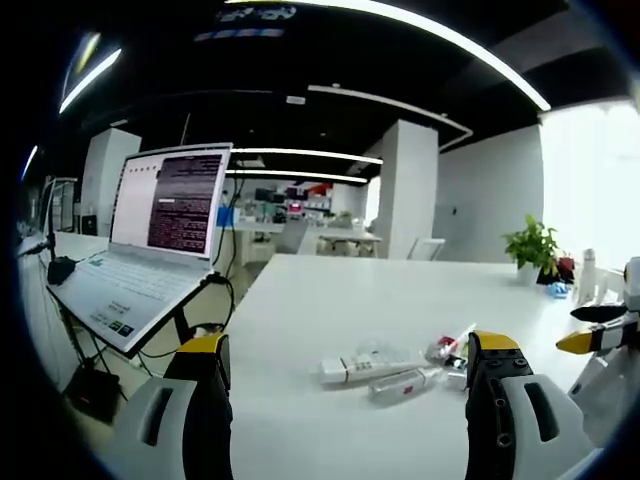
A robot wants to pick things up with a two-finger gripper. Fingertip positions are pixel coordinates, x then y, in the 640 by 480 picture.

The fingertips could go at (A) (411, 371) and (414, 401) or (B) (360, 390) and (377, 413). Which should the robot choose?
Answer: A

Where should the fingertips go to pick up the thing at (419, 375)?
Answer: [[399, 372], [422, 401]]

